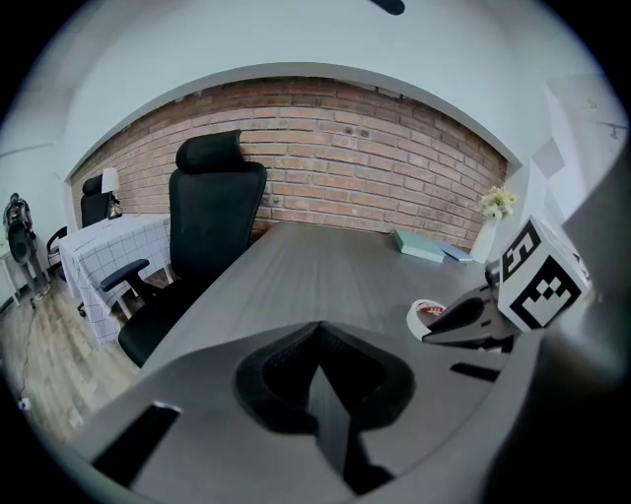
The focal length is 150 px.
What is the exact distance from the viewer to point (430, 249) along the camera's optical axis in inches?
18.53

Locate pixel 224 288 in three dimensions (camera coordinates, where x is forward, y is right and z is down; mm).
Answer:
(221, -153, 63)

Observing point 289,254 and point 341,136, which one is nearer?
point 289,254

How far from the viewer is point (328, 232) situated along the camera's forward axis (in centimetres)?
59.5

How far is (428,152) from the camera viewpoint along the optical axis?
53.3 centimetres

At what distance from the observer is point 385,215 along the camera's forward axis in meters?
0.666

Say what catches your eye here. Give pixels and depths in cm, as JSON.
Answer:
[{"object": "table", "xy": [325, 267], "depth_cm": 33.6}, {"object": "brick wall", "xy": [355, 168], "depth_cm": 59.1}, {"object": "black office chair", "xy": [208, 227], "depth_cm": 54.3}]

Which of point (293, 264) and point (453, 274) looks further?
point (453, 274)

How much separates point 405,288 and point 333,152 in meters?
0.590

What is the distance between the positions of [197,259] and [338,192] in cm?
70.6

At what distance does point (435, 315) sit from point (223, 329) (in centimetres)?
33.7

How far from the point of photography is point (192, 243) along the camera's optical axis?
1.814 ft

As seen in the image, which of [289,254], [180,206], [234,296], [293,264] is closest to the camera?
[234,296]

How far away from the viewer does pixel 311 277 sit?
11.50 inches

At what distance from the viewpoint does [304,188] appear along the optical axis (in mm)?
630

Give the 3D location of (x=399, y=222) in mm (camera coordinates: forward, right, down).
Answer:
(678, 415, -141)

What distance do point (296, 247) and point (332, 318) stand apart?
254mm

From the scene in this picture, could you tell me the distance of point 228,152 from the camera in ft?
1.480
